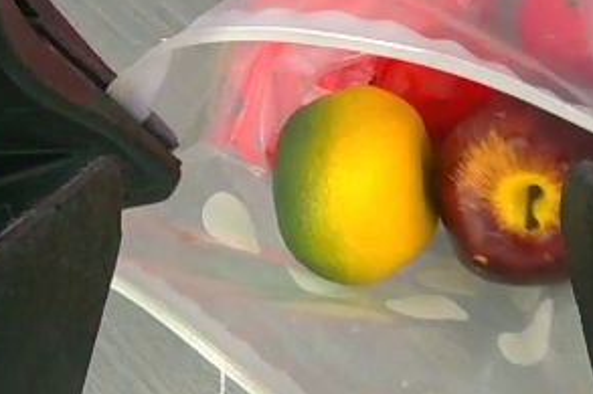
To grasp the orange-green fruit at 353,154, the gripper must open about 0.056 m.
